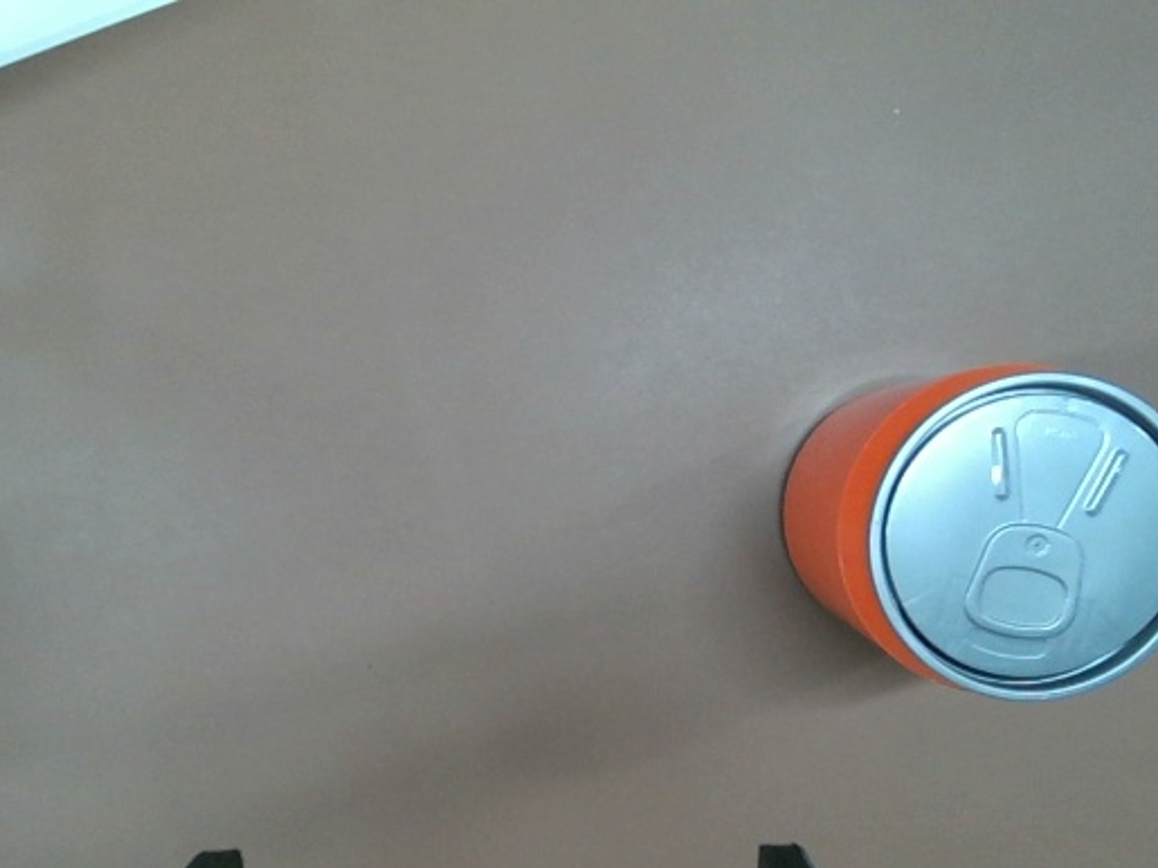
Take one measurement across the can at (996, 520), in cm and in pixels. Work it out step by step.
Real size ≈ 16.6 cm
Edges: (996, 367), (996, 695)
Size in pixels = 695 − 367 = 328 px
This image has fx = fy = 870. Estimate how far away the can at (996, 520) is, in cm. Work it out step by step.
Depth = focal length × real size / size in pixels = 870 × 16.6 / 328 = 44.0 cm
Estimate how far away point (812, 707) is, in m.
0.66
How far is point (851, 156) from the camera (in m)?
0.60
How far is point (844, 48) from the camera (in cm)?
59.5
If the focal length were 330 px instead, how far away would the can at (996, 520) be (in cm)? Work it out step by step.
Depth = focal length × real size / size in pixels = 330 × 16.6 / 328 = 16.7 cm
